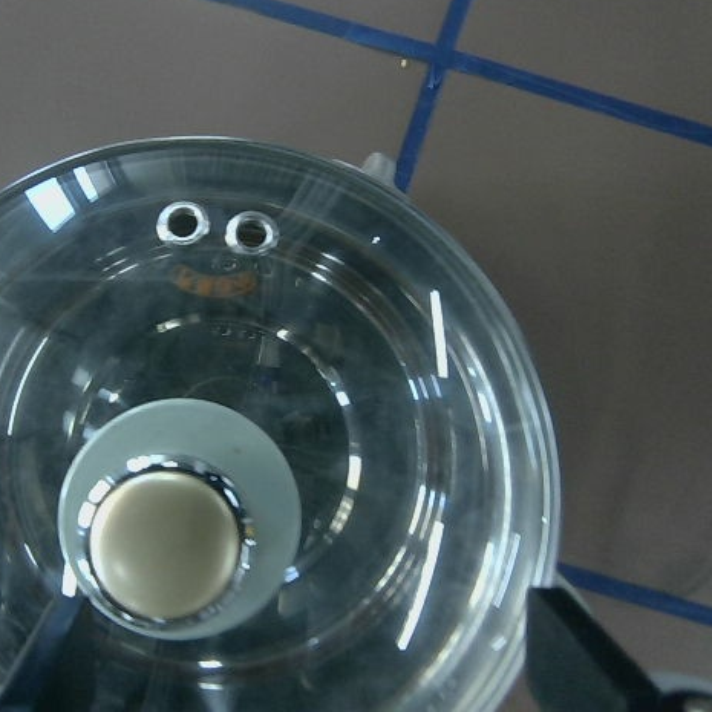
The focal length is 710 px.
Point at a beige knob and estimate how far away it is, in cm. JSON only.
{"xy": [163, 532], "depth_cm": 16.2}
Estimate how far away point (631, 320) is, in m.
0.355
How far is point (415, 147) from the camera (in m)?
0.360
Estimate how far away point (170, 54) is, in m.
0.365
